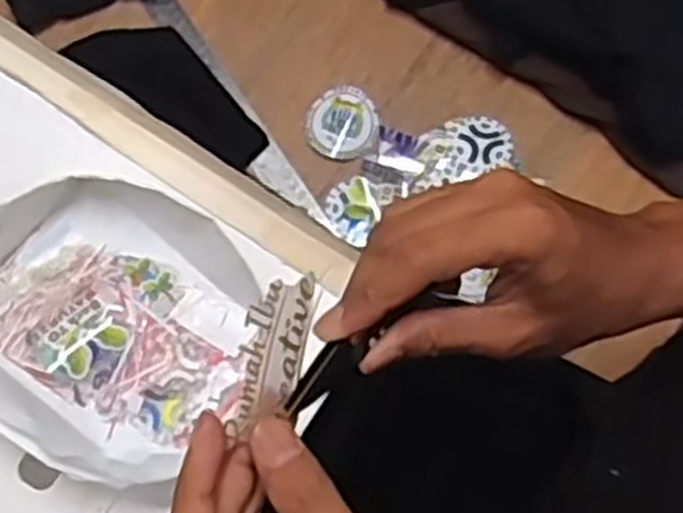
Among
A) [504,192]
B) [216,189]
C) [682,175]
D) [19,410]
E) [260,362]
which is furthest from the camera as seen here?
[682,175]

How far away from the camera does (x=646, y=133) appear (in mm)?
761

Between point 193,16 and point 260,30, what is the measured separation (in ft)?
0.191

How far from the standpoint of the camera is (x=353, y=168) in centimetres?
77.0

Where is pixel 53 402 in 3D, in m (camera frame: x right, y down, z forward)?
(-0.172, 0.087, 0.552)

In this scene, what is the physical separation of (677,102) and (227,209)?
417 mm

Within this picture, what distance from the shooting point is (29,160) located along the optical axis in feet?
1.931

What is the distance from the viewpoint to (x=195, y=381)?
0.559 m

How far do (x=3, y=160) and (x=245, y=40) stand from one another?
0.274 meters

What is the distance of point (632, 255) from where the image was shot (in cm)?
38.1

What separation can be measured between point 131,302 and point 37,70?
17.1cm

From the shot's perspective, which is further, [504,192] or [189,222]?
[189,222]

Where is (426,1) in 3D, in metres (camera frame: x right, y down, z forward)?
(0.073, -0.217, 0.779)

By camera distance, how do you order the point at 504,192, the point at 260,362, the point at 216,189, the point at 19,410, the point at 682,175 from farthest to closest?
1. the point at 682,175
2. the point at 216,189
3. the point at 19,410
4. the point at 504,192
5. the point at 260,362

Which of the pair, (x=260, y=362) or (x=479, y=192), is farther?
(x=479, y=192)

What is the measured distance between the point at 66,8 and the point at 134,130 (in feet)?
0.822

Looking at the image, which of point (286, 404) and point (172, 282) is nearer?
point (286, 404)

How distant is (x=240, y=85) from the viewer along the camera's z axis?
2.556 feet

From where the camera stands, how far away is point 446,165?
0.767 metres

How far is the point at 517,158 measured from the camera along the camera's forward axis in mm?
778

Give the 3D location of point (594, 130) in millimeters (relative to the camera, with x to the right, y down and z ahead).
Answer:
(215, -107, 769)

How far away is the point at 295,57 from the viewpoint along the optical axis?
787 millimetres

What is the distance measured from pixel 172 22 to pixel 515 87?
29.9cm
